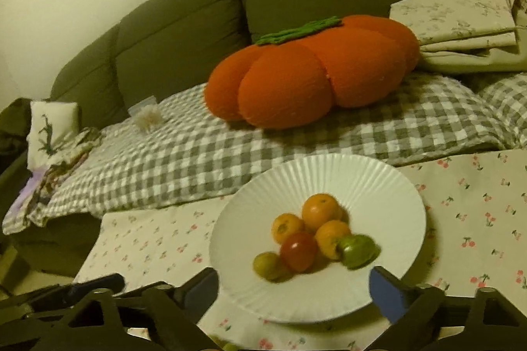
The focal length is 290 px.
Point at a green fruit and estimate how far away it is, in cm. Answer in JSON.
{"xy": [357, 249], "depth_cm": 23.5}
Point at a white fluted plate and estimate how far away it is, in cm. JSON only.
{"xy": [383, 204], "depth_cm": 28.2}
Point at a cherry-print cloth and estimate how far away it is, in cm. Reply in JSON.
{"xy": [517, 221], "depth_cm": 23.1}
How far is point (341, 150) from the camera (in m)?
0.36
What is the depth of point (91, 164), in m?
0.66
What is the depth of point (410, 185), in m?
0.27
